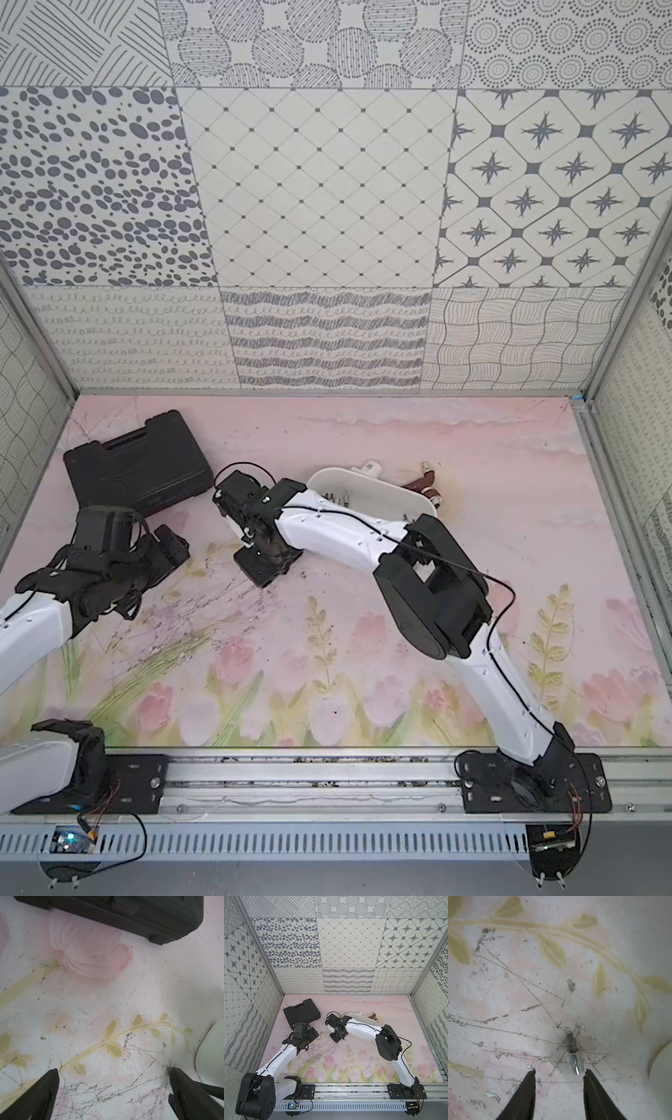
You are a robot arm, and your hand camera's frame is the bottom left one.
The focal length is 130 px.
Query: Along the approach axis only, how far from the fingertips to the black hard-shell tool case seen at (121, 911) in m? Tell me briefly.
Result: Still 0.092 meters.
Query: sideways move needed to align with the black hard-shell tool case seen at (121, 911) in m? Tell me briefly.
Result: From here, 0.008 meters right.
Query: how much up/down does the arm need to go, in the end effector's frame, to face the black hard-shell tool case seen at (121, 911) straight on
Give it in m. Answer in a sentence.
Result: The black hard-shell tool case seen at (121, 911) is 0.110 meters up.
